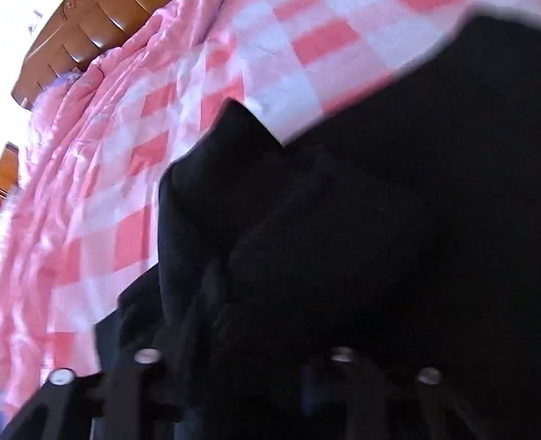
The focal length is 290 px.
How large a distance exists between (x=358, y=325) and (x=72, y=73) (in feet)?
5.795

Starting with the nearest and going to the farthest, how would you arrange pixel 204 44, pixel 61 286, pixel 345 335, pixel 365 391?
pixel 365 391 < pixel 345 335 < pixel 61 286 < pixel 204 44

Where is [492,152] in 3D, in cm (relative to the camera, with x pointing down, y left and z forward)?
(-3.3, -10.6, 10.7)

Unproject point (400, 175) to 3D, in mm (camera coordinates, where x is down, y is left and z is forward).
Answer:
(-22, -62, 129)

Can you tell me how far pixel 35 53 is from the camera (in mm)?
1143

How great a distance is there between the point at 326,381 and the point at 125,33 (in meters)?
1.697

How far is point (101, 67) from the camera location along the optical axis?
102.4cm

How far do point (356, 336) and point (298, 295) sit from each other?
2.8 centimetres

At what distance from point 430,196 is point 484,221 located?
2.8cm

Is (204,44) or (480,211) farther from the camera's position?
(204,44)

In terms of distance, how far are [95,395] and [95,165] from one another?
356 mm

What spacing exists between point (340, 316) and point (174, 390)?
0.058 m

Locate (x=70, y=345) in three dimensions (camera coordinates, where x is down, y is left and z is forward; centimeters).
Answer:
(12.1, 19.2, 21.5)

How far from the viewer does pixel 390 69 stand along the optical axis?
0.165 m

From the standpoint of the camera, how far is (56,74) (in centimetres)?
126.6

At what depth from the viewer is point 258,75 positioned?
0.244 metres

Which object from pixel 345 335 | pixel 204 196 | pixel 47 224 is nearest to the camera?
pixel 345 335

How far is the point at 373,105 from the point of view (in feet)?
0.510

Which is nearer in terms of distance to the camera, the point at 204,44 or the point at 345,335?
the point at 345,335

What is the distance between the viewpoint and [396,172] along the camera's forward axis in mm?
130

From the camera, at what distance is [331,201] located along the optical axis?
0.116 metres

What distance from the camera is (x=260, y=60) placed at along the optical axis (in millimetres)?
255

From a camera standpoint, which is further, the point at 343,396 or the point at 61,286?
the point at 61,286
